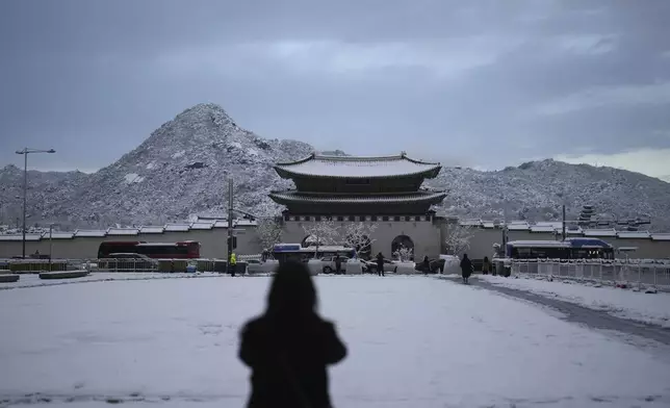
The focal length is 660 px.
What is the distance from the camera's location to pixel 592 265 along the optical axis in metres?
26.5

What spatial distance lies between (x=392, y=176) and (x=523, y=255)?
44.9ft

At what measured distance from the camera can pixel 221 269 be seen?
142 ft

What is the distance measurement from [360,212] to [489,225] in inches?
459

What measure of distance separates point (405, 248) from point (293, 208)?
10.2 meters

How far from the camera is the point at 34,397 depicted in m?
6.46

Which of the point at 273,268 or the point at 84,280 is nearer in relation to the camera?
the point at 84,280

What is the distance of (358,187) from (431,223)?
716 centimetres

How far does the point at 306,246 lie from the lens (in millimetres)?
55219

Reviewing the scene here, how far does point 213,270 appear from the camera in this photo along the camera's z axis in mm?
44156

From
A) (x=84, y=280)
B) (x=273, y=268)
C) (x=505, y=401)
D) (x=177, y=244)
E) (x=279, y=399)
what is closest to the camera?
(x=279, y=399)

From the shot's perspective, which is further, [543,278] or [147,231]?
[147,231]

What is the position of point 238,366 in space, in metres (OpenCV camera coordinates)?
(-1.19, 2.01, 8.11)

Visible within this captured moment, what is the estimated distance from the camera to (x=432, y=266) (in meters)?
48.2

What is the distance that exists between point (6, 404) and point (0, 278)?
2446cm

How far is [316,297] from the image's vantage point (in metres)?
3.10

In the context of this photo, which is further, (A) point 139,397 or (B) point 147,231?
(B) point 147,231

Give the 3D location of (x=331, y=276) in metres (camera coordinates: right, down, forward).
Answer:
(-0.20, 4.03, 36.59)

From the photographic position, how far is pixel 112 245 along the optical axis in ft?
171

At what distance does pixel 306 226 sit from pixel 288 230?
1574 millimetres

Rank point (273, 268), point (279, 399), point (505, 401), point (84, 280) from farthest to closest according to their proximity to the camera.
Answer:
point (273, 268)
point (84, 280)
point (505, 401)
point (279, 399)

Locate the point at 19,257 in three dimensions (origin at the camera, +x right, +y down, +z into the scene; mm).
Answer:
(-24396, 4140, 50781)

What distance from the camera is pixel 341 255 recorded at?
45.8m
